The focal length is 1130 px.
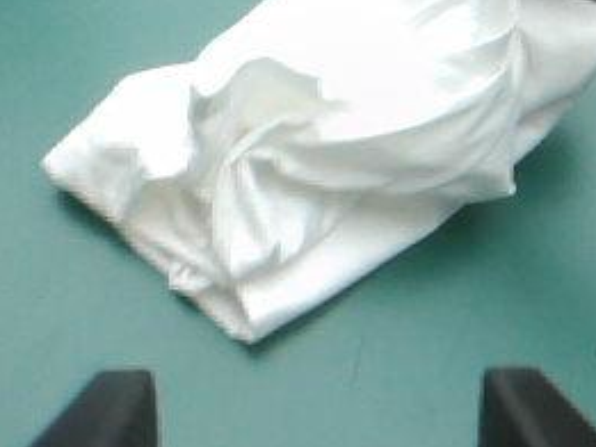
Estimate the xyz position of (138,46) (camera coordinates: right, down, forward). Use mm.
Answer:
(-84, -94, 592)

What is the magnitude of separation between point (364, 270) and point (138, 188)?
0.363 ft

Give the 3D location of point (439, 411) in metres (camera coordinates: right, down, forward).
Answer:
(0.062, 0.082, 0.500)

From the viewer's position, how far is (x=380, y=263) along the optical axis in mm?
533

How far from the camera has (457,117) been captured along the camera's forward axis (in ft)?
1.570

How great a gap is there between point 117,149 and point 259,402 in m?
0.132

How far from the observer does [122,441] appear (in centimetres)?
10.0

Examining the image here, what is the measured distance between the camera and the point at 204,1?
1.993ft

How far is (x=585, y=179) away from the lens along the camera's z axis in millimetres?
561

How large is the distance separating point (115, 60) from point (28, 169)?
7.7 centimetres

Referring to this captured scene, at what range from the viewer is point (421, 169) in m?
0.494

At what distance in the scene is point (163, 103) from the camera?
525 mm

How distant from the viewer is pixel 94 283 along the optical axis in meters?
0.525

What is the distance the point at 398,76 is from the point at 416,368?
0.131 m

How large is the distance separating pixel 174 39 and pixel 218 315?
0.534 ft

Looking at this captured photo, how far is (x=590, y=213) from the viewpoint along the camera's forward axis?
55.2 cm

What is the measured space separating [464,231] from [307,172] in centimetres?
9.3

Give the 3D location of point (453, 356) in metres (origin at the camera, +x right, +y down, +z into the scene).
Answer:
(0.070, 0.060, 0.513)
